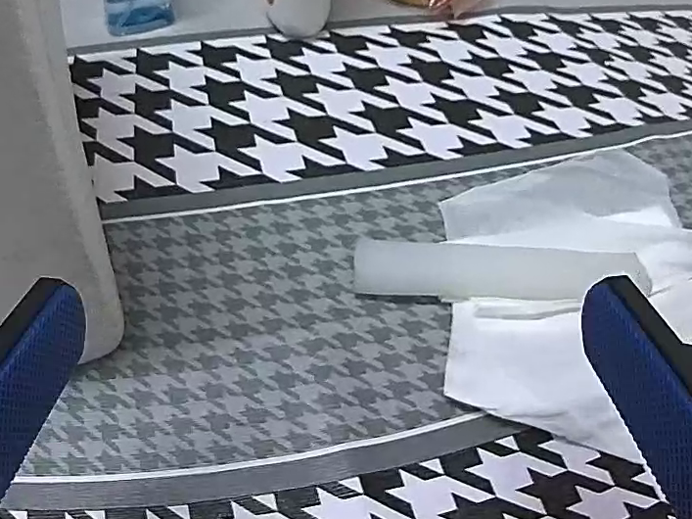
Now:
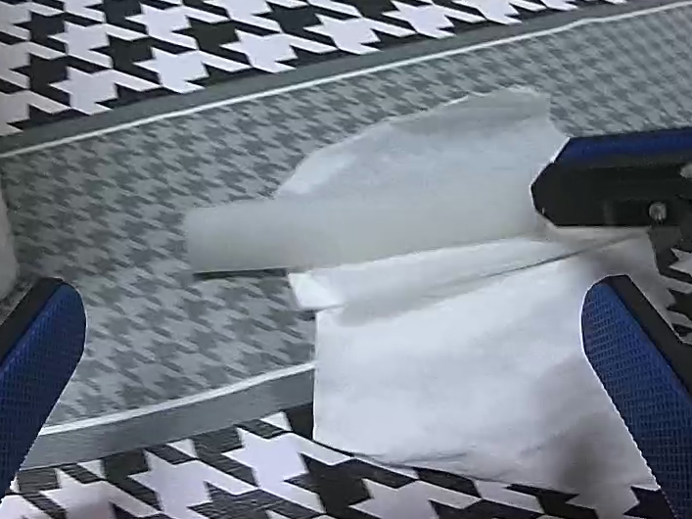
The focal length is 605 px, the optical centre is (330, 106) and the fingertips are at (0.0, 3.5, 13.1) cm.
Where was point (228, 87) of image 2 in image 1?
[324, 181]
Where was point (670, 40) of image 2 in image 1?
out of view
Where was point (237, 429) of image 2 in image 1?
[315, 488]
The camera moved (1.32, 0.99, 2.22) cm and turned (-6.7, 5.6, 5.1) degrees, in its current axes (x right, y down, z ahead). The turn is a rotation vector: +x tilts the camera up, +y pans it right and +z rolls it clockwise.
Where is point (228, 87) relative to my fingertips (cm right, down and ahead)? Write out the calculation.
Match in image 1: (324, 181)
Lens distortion: small
Corrected for the turn = (324, 181) rotated by (6.7, -5.6, -5.1) degrees = (268, 113)
Disparity in x = 268 - 228 = 40 px
Pixels from centre = 268 - 330 = -62 px
Depth = (focal length * move right - pixels from centre * move ahead) / disparity = (605 * 1.32 - (-62) * 2.22) / 40 = (798.6 - (-137.64)) / 40 = 936.24 / 40 = 23.4 cm
Right of the camera = (x - centre x) * depth / focal length = (228 - 330) * 23.4 / 605 = -3.9 cm
Down from the camera = (y - centre y) * depth / focal length = (87 - 106) * 23.4 / 605 = -0.7 cm
Offset = (right, down, depth) - fingertips = (-3.9, -0.7, 23.4) - (0.0, 3.5, 13.1) = (-3.9, -4.2, 10.3) cm
Between the fingers? no
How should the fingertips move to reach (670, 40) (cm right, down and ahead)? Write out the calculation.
Match in image 1: out of view, so can't triangulate
Depth by eye ≈ 26.1 cm
Right of the camera ≈ 16.6 cm
Down from the camera ≈ -3.2 cm
Offset = (right, down, depth) - fingertips = (16.6, -3.2, 26.1) - (0.0, 3.5, 13.1) = (16.6, -6.7, 13.0) cm
Between the fingers? no
